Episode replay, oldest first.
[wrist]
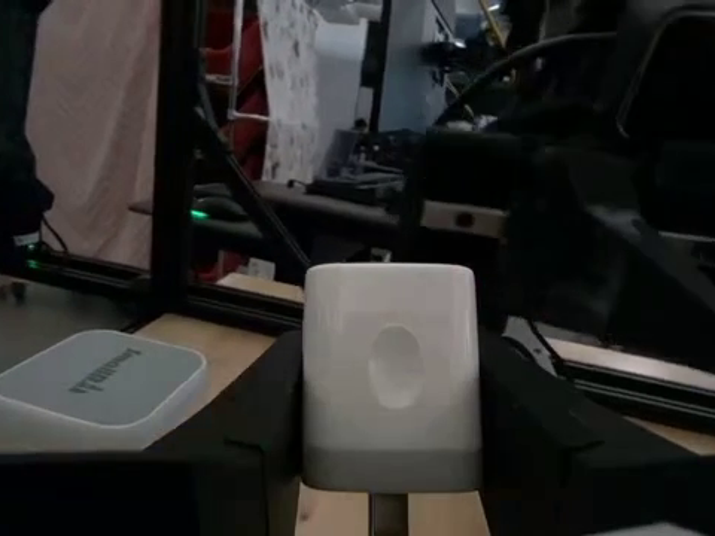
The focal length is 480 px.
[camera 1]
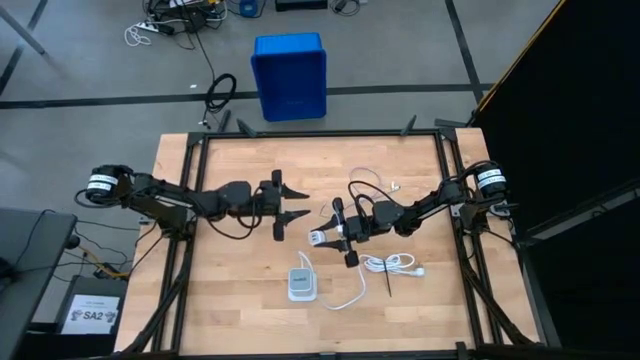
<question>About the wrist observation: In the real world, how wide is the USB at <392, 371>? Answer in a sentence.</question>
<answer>I'd put it at 0.031 meters.</answer>
